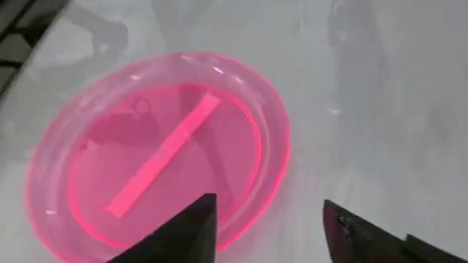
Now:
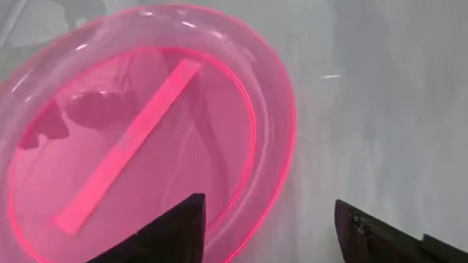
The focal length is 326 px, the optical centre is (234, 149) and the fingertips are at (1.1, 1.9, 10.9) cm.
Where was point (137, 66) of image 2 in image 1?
[171, 97]
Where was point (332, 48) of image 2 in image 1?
[334, 92]
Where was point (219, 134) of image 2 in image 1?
[234, 151]
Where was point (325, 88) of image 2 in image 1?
[324, 123]
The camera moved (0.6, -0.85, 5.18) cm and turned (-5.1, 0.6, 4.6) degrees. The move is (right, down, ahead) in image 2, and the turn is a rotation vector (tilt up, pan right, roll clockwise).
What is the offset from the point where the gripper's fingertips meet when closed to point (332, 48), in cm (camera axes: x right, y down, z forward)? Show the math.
Same point in image 1: (334, 92)
Lens distortion: small
Without the rotation = (334, 92) rotated by (5.1, -0.6, -4.6) degrees = (326, 54)
Parallax in x = 326 - 332 = -6 px, too small to triangulate
Depth ~ 16.0 cm
Right of the camera = (x - centre x) * depth / focal length = (332 - 234) * 16.0 / 326 = 4.8 cm
Down from the camera = (y - centre y) * depth / focal length = (48 - 149) * 16.0 / 326 = -5.0 cm
Offset = (right, down, depth) - fingertips = (4.8, -5.0, 16.0) - (1.1, 1.9, 10.9) = (3.7, -6.9, 5.1) cm
Between the fingers? no
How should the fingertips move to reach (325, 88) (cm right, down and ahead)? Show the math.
Same point in image 1: (324, 123)
Lens distortion: small
Without the rotation = (324, 123) rotated by (5.1, -0.6, -4.6) degrees = (318, 87)
Parallax in x = 318 - 325 = -7 px, too small to triangulate
Depth ~ 15.0 cm
Right of the camera = (x - centre x) * depth / focal length = (325 - 234) * 15.0 / 326 = 4.2 cm
Down from the camera = (y - centre y) * depth / focal length = (88 - 149) * 15.0 / 326 = -2.8 cm
Offset = (right, down, depth) - fingertips = (4.2, -2.8, 15.0) - (1.1, 1.9, 10.9) = (3.1, -4.7, 4.1) cm
Between the fingers? no
